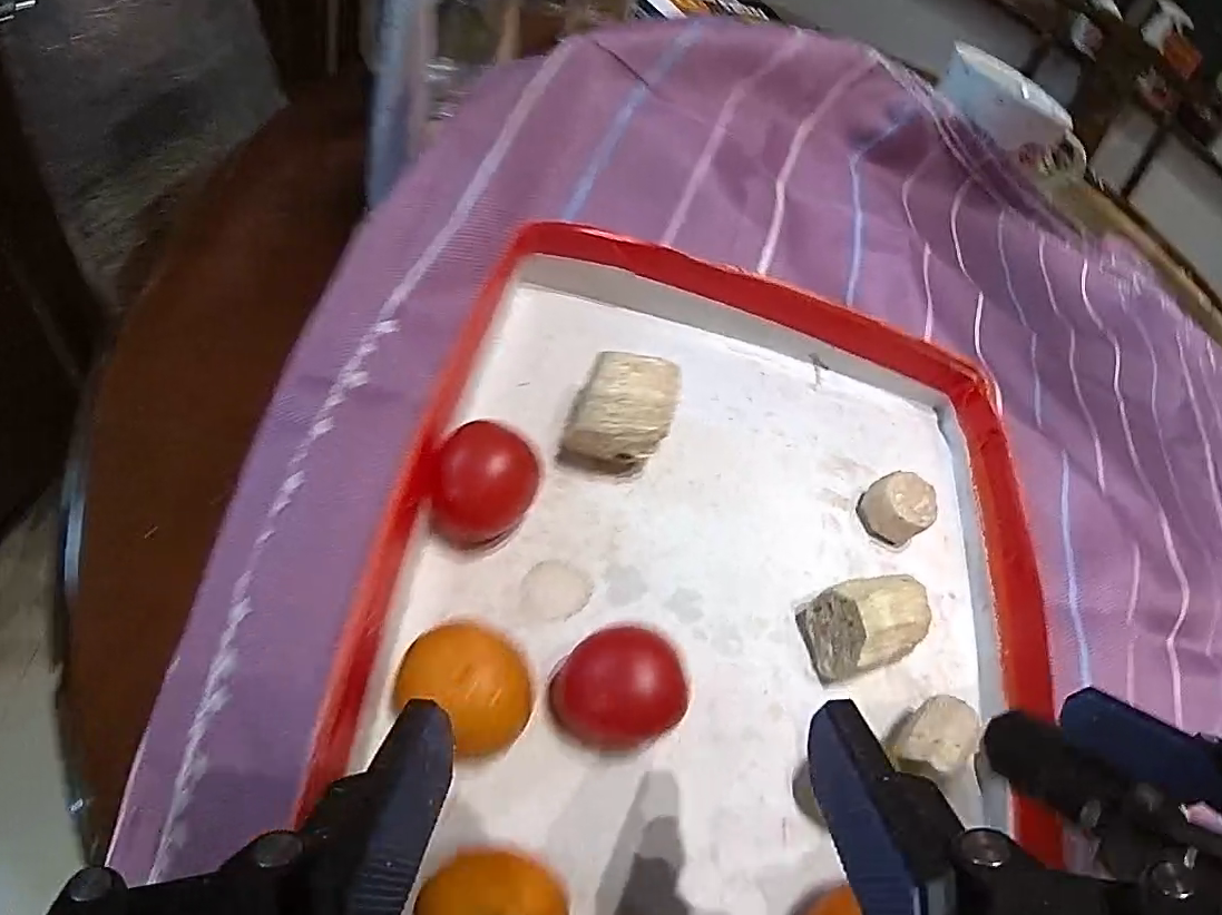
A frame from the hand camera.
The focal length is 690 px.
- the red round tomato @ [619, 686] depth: 16.3 cm
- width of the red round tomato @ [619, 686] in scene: 3.7 cm
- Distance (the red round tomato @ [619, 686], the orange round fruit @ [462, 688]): 3.8 cm
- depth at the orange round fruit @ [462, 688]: 15.1 cm
